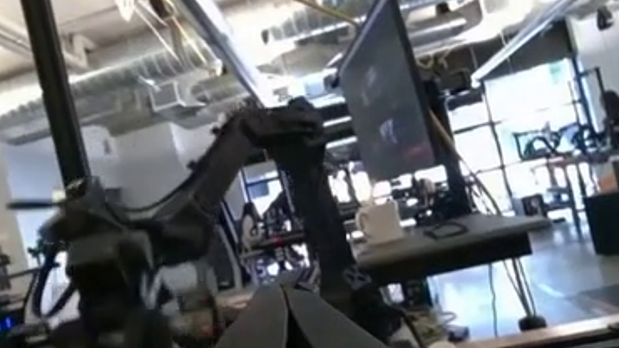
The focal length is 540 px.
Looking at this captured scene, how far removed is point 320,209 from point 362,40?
67.9 centimetres

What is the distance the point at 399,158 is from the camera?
49.73 inches

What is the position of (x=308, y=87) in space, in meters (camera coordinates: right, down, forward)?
(-0.031, -0.828, 5.396)

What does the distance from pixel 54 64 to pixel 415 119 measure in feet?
2.22

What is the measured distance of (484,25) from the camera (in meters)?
5.59

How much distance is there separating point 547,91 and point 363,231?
472.4cm

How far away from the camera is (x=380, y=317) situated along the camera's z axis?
75.3 cm

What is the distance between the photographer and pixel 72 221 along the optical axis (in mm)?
477

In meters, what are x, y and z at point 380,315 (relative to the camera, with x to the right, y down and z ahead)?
(0.095, 0.195, 0.752)

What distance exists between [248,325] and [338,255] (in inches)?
26.21

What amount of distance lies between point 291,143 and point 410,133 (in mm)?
496

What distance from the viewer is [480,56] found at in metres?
5.60

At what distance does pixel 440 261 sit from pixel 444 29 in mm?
4817

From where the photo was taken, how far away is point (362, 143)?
4.971 ft

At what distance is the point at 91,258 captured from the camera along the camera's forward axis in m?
0.43

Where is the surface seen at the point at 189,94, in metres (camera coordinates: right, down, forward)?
(-1.233, -0.807, 5.491)

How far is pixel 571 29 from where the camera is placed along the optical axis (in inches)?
218.53

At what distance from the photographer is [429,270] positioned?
1091mm
